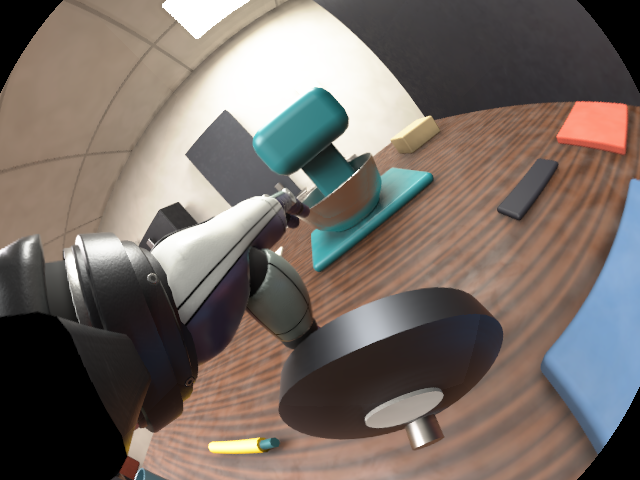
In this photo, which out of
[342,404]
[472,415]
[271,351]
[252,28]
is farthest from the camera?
[252,28]

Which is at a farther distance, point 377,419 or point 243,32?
point 243,32

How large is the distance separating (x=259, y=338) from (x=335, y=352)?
0.488m

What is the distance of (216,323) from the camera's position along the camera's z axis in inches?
2.20

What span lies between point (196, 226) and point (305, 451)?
0.927 feet

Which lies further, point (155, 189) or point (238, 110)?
point (155, 189)

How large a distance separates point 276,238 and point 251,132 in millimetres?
2302

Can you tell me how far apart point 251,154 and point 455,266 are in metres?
2.106

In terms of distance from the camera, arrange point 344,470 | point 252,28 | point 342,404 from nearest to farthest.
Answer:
point 342,404, point 344,470, point 252,28

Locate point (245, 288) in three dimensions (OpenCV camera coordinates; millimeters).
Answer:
(-26, 17, 71)

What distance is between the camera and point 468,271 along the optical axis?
8.89 inches

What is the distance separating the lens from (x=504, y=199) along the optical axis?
0.234 m

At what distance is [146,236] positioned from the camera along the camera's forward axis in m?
1.746

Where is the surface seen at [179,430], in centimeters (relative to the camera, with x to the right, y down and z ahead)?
(-39.5, 53.6, 32.5)

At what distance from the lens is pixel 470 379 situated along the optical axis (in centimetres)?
7.5

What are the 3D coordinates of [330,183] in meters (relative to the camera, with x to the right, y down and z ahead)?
(0.031, -0.165, 0.604)

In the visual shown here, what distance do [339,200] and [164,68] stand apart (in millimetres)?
2444

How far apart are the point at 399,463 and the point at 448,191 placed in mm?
460

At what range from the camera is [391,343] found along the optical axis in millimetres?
57

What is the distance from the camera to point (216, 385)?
0.417 m

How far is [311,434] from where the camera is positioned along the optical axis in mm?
85

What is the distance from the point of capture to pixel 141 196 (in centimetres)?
208.3

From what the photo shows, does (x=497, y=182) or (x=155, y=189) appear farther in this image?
(x=155, y=189)
